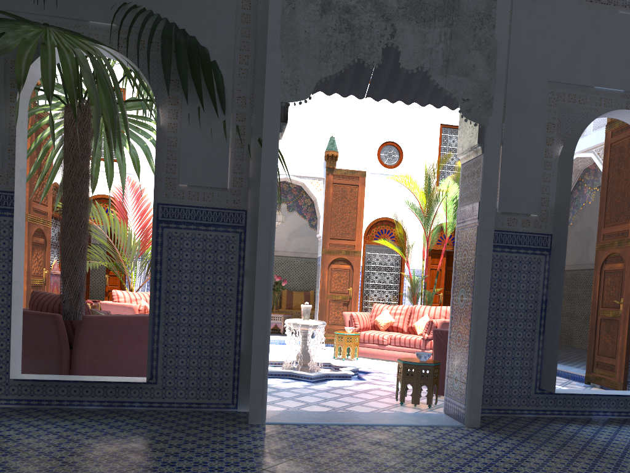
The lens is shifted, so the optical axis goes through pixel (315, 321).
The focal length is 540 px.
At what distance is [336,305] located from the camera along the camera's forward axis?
25.3ft

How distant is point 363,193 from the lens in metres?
7.66

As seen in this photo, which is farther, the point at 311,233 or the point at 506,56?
the point at 311,233

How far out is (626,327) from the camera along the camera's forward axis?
4.72 meters

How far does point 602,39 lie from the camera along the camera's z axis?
10.5 feet

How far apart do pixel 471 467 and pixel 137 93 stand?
13.3 ft

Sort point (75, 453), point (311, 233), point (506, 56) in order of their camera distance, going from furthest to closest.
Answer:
point (311, 233) > point (506, 56) > point (75, 453)

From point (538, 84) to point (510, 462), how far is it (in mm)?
2217

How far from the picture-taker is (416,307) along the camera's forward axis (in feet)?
22.0

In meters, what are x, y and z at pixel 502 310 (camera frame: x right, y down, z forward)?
(1.12, -0.07, 3.21)

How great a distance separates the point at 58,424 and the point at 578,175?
19.3 feet

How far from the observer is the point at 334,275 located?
7.68 m

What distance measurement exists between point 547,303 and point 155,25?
2663 mm

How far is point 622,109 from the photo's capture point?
3257mm

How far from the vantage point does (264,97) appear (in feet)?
9.59

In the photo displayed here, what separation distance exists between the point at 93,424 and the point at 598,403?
2.92 meters

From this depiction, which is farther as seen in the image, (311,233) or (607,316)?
(311,233)

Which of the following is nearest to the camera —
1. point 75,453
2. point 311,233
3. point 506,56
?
point 75,453

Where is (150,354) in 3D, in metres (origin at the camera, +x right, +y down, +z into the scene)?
(-0.87, 0.17, 2.86)

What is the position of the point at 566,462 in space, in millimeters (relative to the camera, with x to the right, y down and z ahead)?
(1099, 615, 2350)

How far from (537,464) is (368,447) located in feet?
2.37

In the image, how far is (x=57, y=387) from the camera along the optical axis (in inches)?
111

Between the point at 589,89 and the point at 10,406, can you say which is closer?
the point at 10,406
